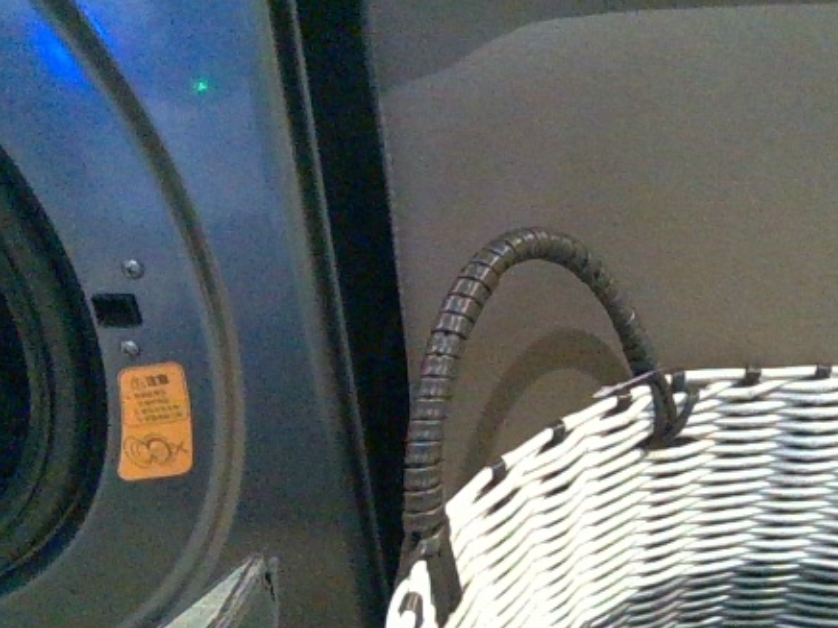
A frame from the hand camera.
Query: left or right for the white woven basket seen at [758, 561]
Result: Right.
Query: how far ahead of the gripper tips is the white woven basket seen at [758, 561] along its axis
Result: 22.6 cm.
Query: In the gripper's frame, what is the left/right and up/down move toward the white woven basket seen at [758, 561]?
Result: Right: 12.1 cm, then down: 20.5 cm.
